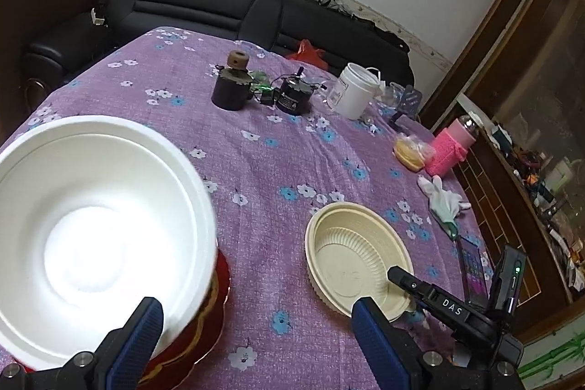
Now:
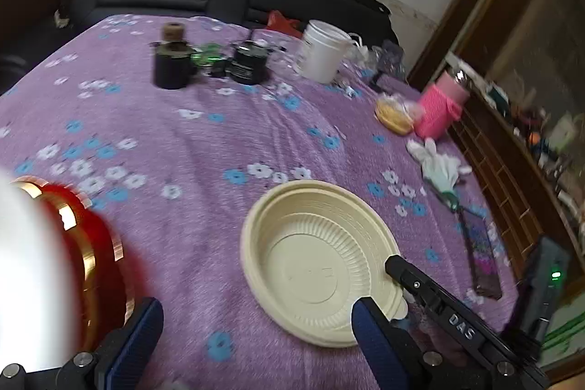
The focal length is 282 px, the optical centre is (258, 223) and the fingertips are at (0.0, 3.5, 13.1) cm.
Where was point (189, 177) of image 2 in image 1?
[252, 189]
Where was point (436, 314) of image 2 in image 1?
[431, 301]
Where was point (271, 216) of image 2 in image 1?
[321, 227]
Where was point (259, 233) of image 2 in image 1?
[314, 239]
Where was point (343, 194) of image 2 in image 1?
[373, 217]
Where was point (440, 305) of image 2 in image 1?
[434, 294]
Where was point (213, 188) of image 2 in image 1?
[272, 201]
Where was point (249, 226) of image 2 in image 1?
[310, 232]
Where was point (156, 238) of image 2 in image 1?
[230, 235]
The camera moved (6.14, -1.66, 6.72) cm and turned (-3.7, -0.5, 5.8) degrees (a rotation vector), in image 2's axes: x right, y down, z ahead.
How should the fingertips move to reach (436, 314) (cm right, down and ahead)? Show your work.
Same point in image 1: (431, 301)
Lens distortion: significant, but it mostly cancels in the depth
Corrected for the turn = (431, 301) rotated by (3.7, 0.5, -5.8) degrees = (438, 264)
Parallax in y = 264 - 314 = -50 px
Pixels from centre = 264 - 223 = 41 px
Depth = (focal length * move down - pixels from centre * move ahead) / parallax = (282 * (-1.66) - 41 * 6.72) / (-50) = (-468.12 - 275.52) / (-50) = -743.64 / (-50) = 14.9 cm
Right of the camera ~ 11.6 cm
Down from the camera ~ 5.9 cm
From the fingertips = (right, down, depth) - fingertips = (11.6, 5.9, 14.9) - (0.0, 3.5, 13.1) = (11.6, 2.4, 1.8) cm
Between the fingers? no
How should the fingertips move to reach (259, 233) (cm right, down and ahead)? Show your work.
Same point in image 1: (314, 239)
Lens distortion: small
Corrected for the turn = (314, 239) rotated by (3.7, 0.5, -5.8) degrees = (317, 215)
Parallax in x = 317 - 259 = 58 px
Pixels from centre = 317 - 258 = 59 px
Depth = (focal length * move right - pixels from centre * move ahead) / parallax = (282 * 6.14 - 59 * 6.72) / 58 = (1731.48 - 396.48) / 58 = 1335 / 58 = 23.0 cm
Right of the camera = (x - centre x) * depth / focal length = (259 - 258) * 23.0 / 282 = 0.1 cm
Down from the camera = (y - centre y) * depth / focal length = (233 - 223) * 23.0 / 282 = 0.8 cm
From the fingertips = (right, down, depth) - fingertips = (0.1, 0.8, 23.0) - (0.0, 3.5, 13.1) = (0.1, -2.7, 9.9) cm
Between the fingers? no
